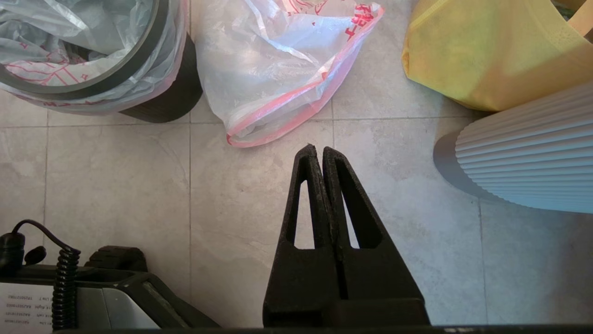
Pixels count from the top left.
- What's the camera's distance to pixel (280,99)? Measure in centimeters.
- Approximately 45.7 centimeters.
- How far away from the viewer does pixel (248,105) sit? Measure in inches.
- Approximately 19.8 inches.
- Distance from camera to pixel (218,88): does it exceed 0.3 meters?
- Yes.
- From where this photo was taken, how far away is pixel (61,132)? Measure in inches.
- Approximately 24.2 inches.
